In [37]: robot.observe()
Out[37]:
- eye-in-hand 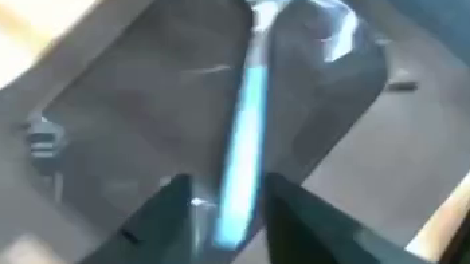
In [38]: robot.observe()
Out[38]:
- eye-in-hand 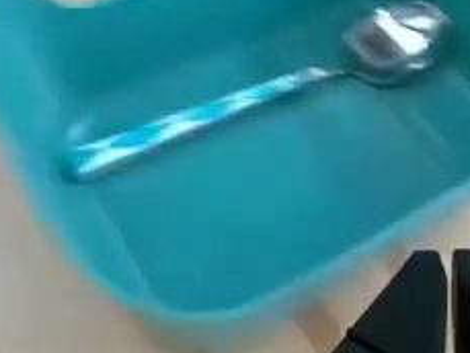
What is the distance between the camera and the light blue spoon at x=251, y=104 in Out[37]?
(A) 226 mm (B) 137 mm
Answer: (A) 226 mm
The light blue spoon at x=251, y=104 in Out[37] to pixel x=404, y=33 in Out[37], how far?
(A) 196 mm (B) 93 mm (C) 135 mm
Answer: (B) 93 mm
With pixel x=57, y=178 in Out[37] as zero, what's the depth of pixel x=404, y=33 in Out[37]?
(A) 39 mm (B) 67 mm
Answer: (A) 39 mm
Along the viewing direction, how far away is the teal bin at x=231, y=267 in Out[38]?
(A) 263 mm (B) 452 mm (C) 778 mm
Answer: (A) 263 mm
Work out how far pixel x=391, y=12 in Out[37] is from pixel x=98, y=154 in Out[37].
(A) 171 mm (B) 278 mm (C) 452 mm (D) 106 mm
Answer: (A) 171 mm
